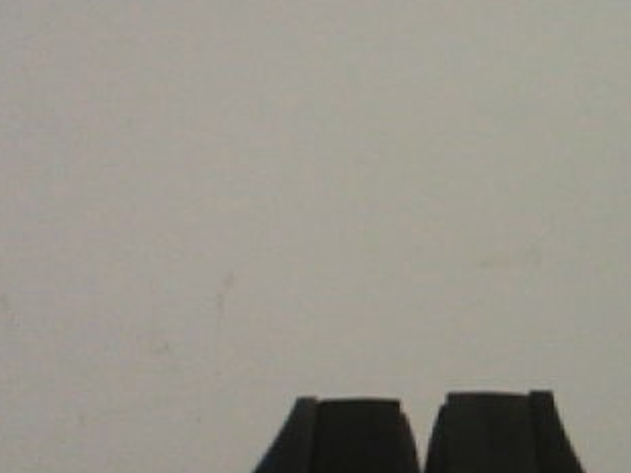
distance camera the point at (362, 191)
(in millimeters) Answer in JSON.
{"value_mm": 865}

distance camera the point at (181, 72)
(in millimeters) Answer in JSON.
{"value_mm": 868}

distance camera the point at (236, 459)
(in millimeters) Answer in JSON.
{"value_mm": 810}

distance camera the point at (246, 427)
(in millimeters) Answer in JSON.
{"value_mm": 818}

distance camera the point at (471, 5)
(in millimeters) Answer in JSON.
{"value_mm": 906}

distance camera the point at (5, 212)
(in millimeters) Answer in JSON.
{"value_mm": 832}

